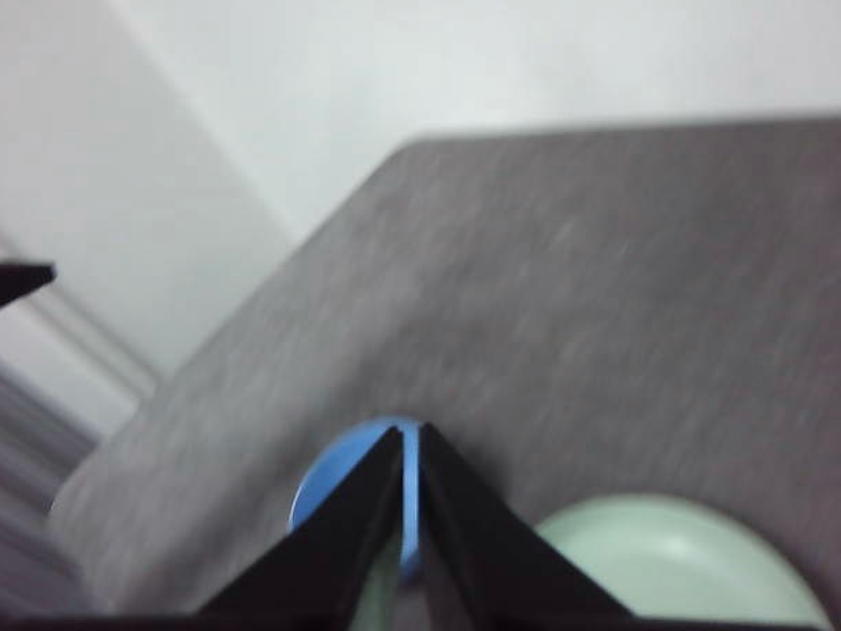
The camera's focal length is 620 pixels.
(1) Camera frame question: should the TCP go up or down to point at the green plate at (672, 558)?
Solution: down
(2) Quick one: depth of the green plate in inches?
Solution: 15.6
(3) Is the green plate left or right of the gripper, and by how much in inches?
Solution: right: 6.5
